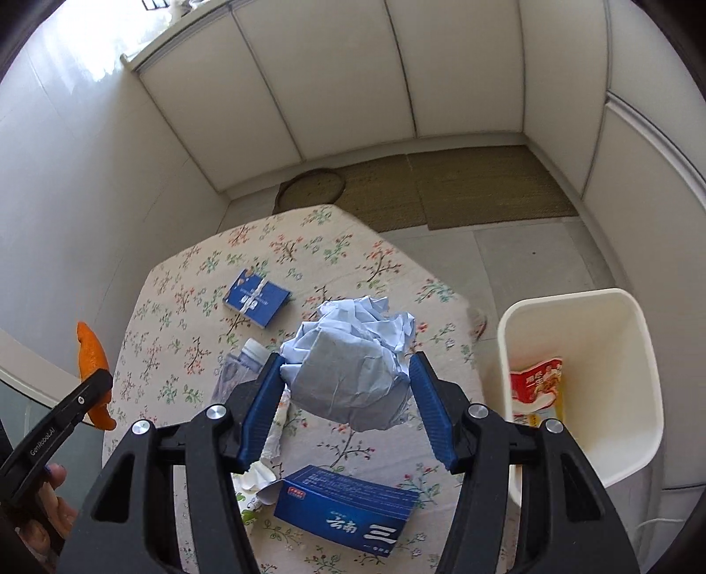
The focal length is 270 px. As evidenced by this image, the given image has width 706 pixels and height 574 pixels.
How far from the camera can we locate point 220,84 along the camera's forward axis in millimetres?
605

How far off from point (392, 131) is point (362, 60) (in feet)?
0.909

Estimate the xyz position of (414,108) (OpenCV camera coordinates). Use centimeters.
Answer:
(21.2, -58.6, 70.5)

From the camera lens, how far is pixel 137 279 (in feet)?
1.989

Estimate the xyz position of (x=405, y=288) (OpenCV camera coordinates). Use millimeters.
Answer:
(69, -4, 321)

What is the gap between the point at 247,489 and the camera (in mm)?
205

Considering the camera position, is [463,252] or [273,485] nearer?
[273,485]

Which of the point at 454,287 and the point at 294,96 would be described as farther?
the point at 294,96

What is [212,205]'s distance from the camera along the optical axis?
0.966 meters

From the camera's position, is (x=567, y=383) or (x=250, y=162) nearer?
(x=567, y=383)

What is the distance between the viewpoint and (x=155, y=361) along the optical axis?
0.367 m

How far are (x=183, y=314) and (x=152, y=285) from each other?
191 mm

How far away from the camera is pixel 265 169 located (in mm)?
923

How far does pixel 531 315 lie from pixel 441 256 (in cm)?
39.9

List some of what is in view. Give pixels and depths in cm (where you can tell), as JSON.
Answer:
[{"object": "clear plastic bottle", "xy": [241, 367]}, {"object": "peel", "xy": [91, 353]}, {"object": "small blue box", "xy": [258, 298], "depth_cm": 33.6}, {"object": "larger blue carton", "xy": [348, 507], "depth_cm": 16.0}, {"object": "white bin", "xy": [635, 335]}, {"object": "crumpled pale-blue paper ball", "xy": [353, 367], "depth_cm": 10.7}]

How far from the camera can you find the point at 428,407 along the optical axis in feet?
0.285

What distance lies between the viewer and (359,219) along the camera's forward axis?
2.560 ft

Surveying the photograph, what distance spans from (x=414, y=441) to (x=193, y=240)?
3.103ft
